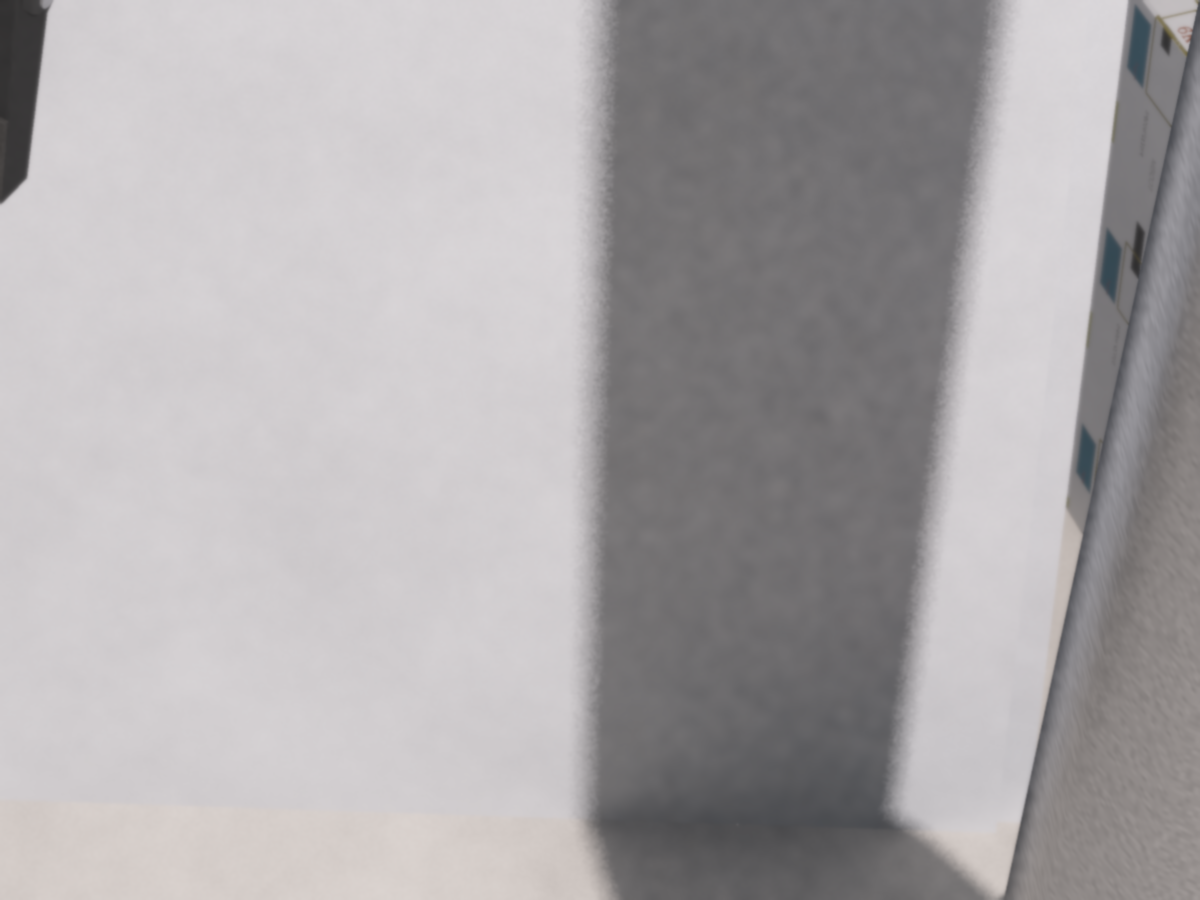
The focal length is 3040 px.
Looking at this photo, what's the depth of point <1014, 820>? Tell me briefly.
Close to 76.5 cm.

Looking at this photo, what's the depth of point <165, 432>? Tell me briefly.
Close to 67.8 cm.

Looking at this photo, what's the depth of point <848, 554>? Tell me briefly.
Close to 69.3 cm.

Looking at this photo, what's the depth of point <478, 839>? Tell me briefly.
Close to 76.6 cm.

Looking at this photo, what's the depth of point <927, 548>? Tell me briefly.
Close to 69.0 cm.

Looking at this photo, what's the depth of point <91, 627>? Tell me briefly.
Close to 72.8 cm.

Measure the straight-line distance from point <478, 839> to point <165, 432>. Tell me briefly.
Straight line: 15.0 cm.

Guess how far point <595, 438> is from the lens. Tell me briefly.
Looks like 67.1 cm.

